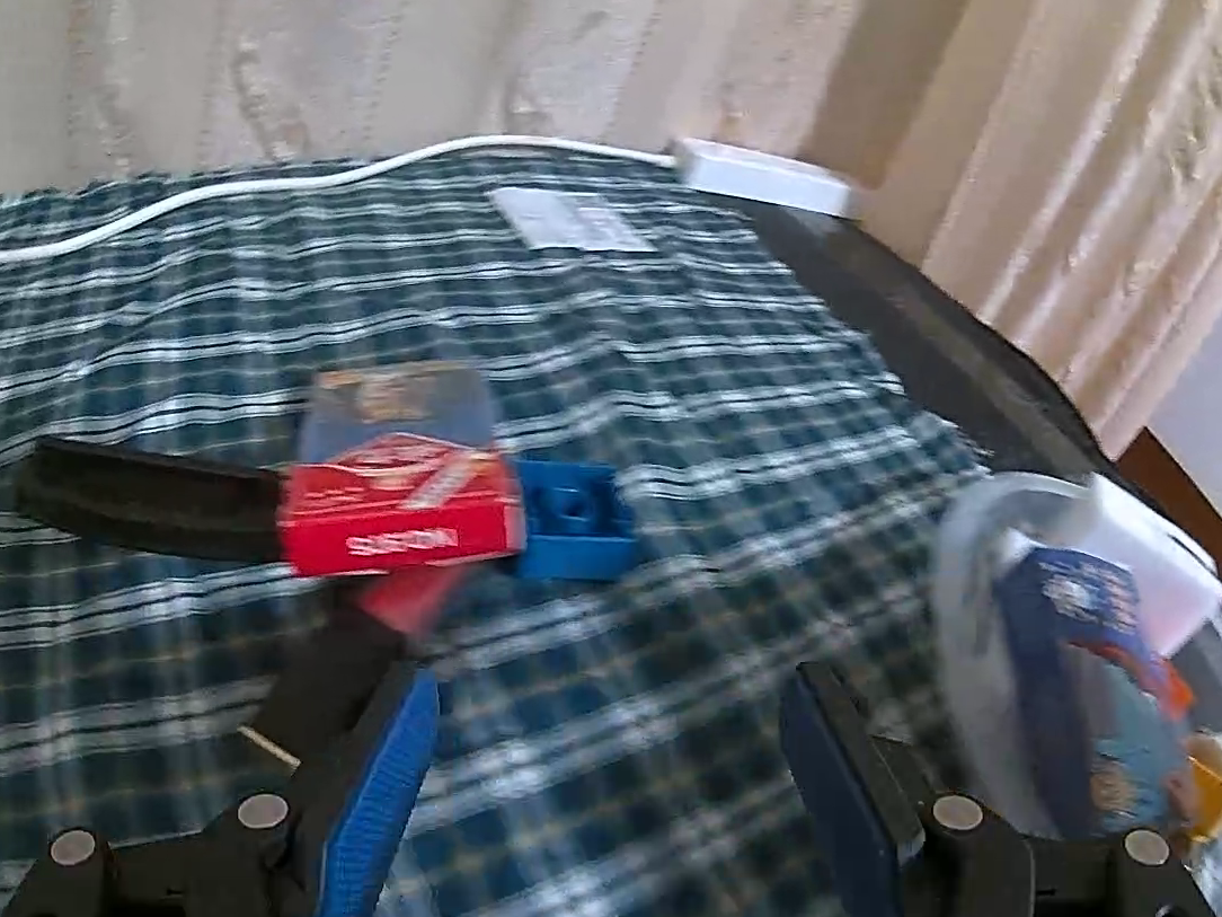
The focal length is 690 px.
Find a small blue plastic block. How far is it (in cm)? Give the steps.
Pixel: (575, 523)
Edge pixels: (575, 582), (578, 462)
Apparent span = sqrt((578 - 575)^2 + (582 - 462)^2) = 120 px
True span ≈ 3.8 cm
Distance = focal length * true span / apparent span = 690 * 3.8 / 120 = 21.9 cm
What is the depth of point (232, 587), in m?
0.178
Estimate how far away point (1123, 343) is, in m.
1.049
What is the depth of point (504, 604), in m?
0.200
